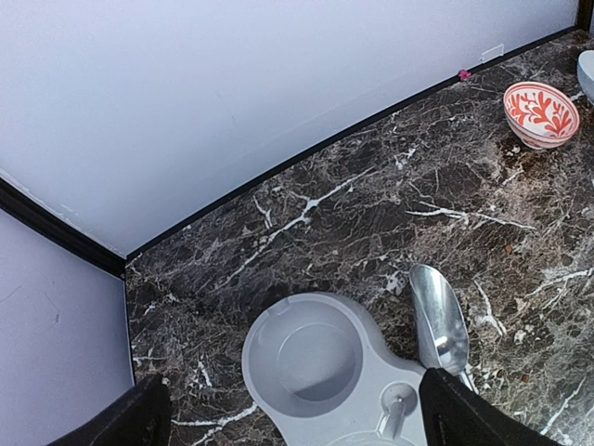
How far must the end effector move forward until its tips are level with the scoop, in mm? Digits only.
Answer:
132
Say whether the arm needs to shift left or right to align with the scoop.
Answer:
right
